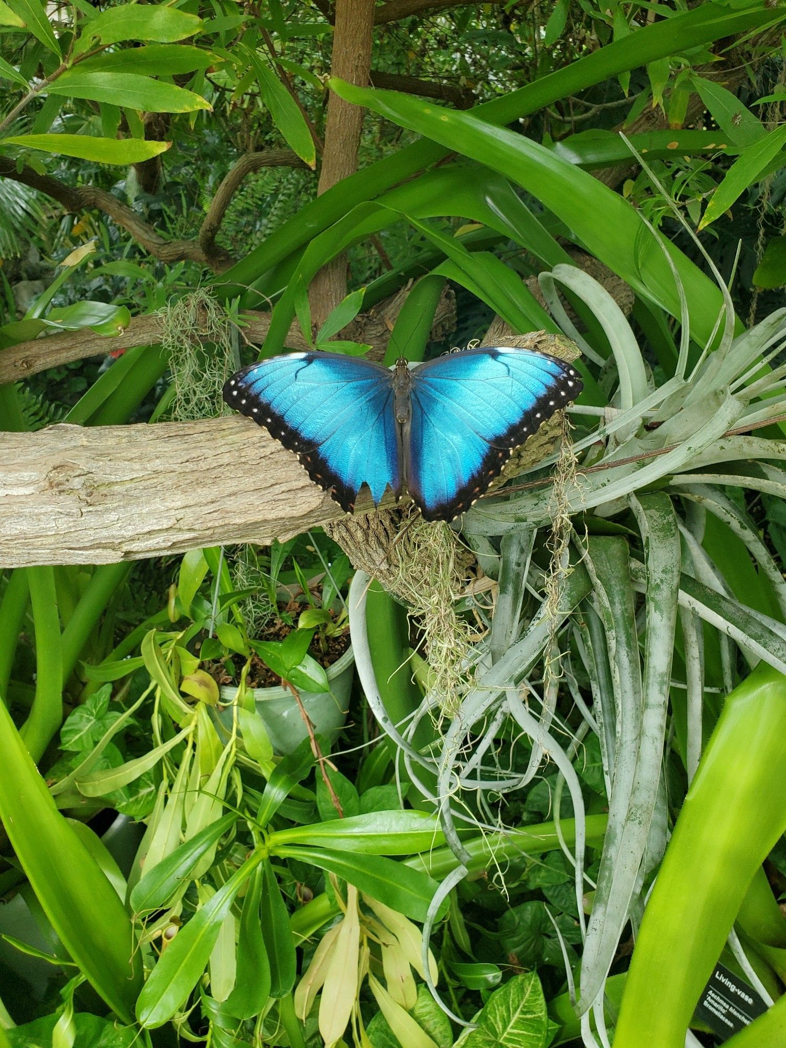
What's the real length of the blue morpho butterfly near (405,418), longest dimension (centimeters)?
12 cm
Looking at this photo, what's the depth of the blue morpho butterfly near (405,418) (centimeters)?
36 cm
